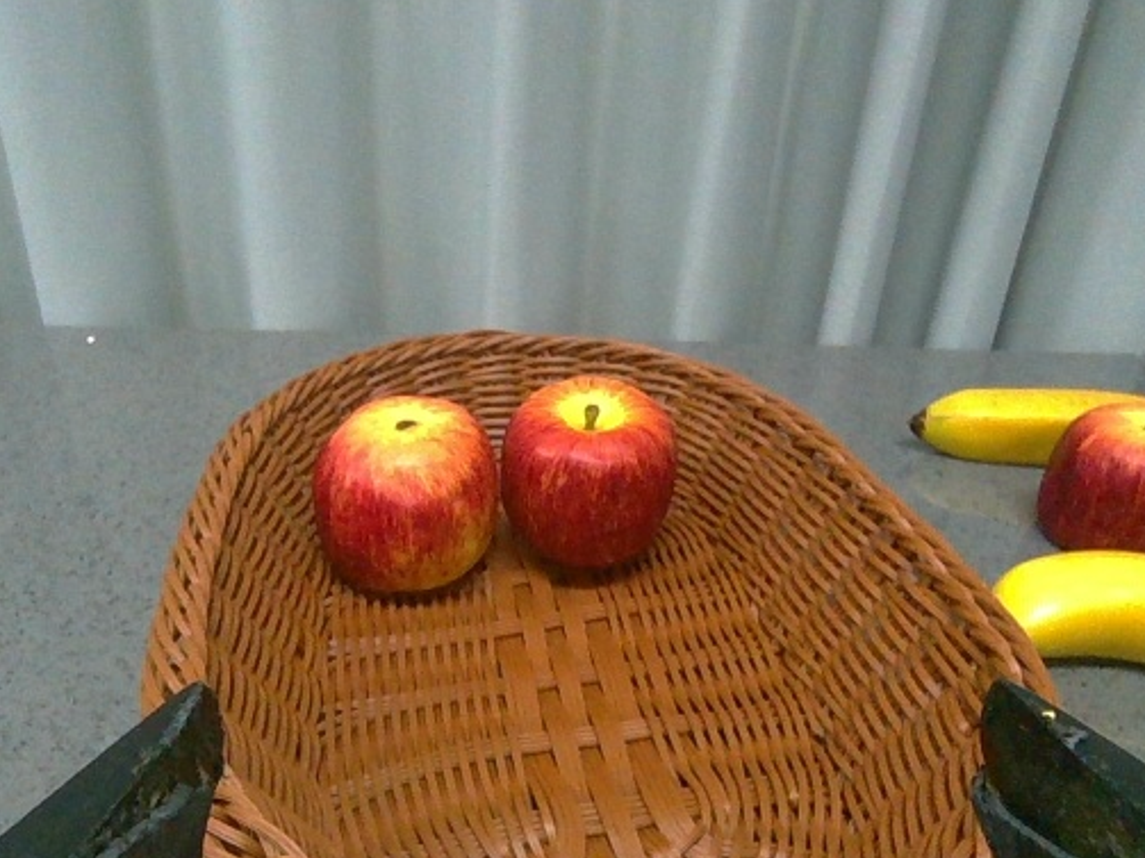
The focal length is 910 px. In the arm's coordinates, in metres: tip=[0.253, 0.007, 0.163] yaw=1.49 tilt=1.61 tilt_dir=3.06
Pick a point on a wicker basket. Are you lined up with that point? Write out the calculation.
Wicker basket: at (654, 795)
Where the gripper would land if it went straight down: below the picture
Gap right in the picture ≈ 0.040 m
Gap up in the picture ≈ 0.114 m
Picture right, in the arm's axes = (cos(yaw), sin(yaw)) = (cos(1.49), sin(1.49)) = (0.081, 0.997)
Picture up, in the arm's axes = (-sin(yaw), cos(yaw)) = (-0.997, 0.081)
Move = gap right * picture right + gap up * picture up = 0.040 * (0.081, 0.997) + 0.114 * (-0.997, 0.081) = (-0.110, 0.049) m
New position = tip + move = (0.253, 0.007) + (-0.110, 0.049) = (0.143, 0.056) m
Length of the move = sqrt((-0.110)^2 + 0.049^2) = 0.120 m
Lined up (within 0.02 m)? 0.120 >= 0.02, so no
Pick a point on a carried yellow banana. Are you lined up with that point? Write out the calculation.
Carried yellow banana: at (984, 422)
Where the gripper would land if it went straight down: below the picture
Gap right in the picture ≈ 0.248 m
Gap up in the picture ≈ 0.355 m
Picture right, in the arm's axes = (cos(yaw), sin(yaw)) = (cos(1.49), sin(1.49)) = (0.081, 0.997)
Picture up, in the arm's axes = (-sin(yaw), cos(yaw)) = (-0.997, 0.081)
Move = gap right * picture right + gap up * picture up = 0.248 * (0.081, 0.997) + 0.355 * (-0.997, 0.081) = (-0.334, 0.276) m
New position = tip + move = (0.253, 0.007) + (-0.334, 0.276) = (-0.081, 0.283) m
Length of the move = sqrt((-0.334)^2 + 0.276^2) = 0.433 m
Lined up (within 0.02 m)? 0.433 >= 0.02, so no
